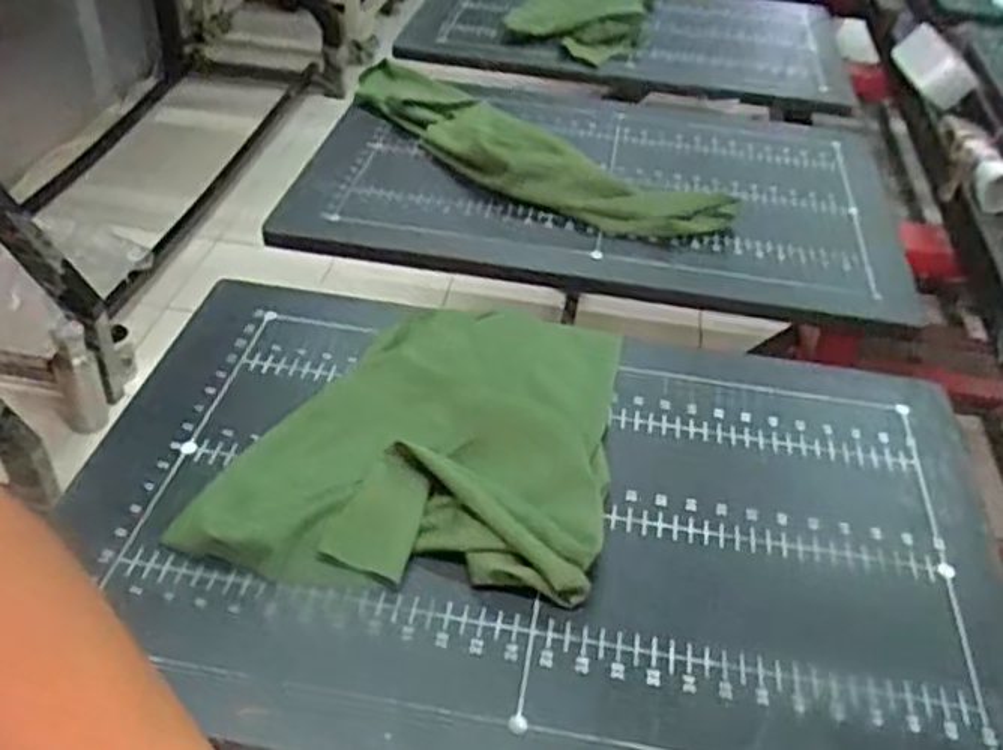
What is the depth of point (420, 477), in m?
0.654
